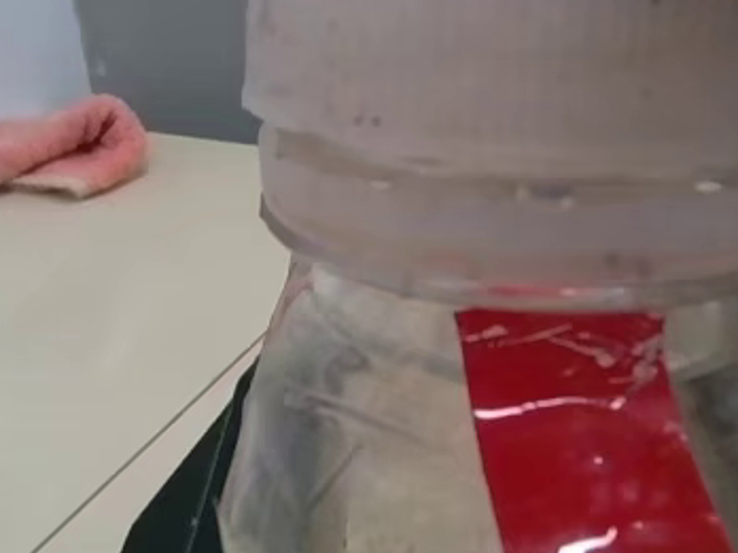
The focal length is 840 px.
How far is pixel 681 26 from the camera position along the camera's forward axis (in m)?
0.06

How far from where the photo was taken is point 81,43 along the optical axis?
78.7cm

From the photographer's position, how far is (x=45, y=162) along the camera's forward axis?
615 millimetres

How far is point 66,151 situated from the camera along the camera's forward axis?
62.6cm

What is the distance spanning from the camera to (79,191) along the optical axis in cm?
58.6
